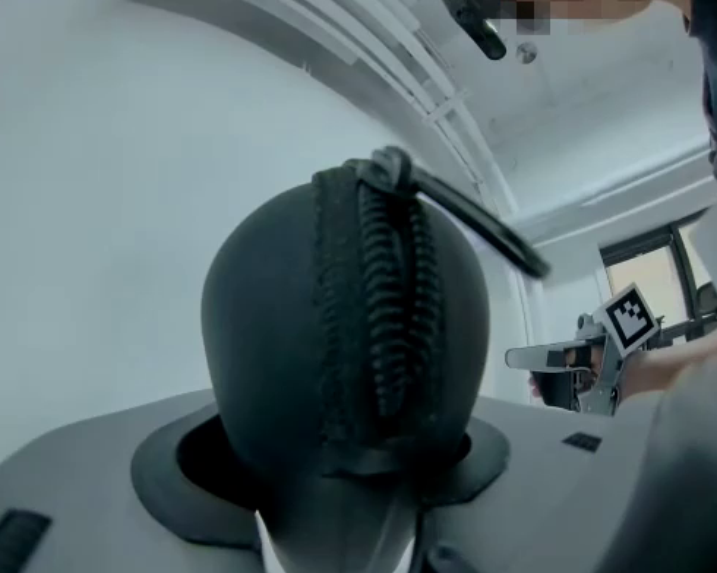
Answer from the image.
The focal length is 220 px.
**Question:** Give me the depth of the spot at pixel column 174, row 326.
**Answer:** Measured from the camera, the spot at pixel column 174, row 326 is 36.3 centimeters away.

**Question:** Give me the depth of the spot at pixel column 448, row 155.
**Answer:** Measured from the camera, the spot at pixel column 448, row 155 is 212.4 centimeters away.

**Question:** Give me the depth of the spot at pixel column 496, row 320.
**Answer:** Measured from the camera, the spot at pixel column 496, row 320 is 207.3 centimeters away.

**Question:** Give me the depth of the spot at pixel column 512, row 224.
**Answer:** Measured from the camera, the spot at pixel column 512, row 224 is 164.1 centimeters away.

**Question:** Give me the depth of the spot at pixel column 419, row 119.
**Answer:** Measured from the camera, the spot at pixel column 419, row 119 is 184.3 centimeters away.

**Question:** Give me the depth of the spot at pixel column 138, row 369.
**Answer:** Measured from the camera, the spot at pixel column 138, row 369 is 29.0 centimeters away.

